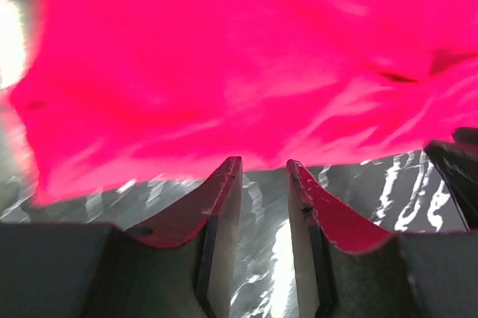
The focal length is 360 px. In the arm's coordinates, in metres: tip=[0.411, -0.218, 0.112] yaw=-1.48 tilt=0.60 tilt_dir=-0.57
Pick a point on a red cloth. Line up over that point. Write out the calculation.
Red cloth: pixel (272, 28)
Spot straight below the gripper: (210, 97)
Offset right in the image: about 0.039 m
Offset up in the image: about 0.042 m
Image right, in the arm's axes = (cos(yaw), sin(yaw)) = (cos(-1.48), sin(-1.48)) = (0.091, -0.996)
Image up, in the arm's axes = (-sin(yaw), cos(yaw)) = (0.996, 0.091)
Move = offset right * image right + offset up * image up = 0.039 * (0.091, -0.996) + 0.042 * (0.996, 0.091) = (0.045, -0.035) m
Target = tip + move = (0.411, -0.218) + (0.045, -0.035) = (0.456, -0.253) m
Length of the move = sqrt(0.045^2 + (-0.035)^2) = 0.057 m
Already lined up (within 0.02 m)? 0.057 >= 0.02, so no
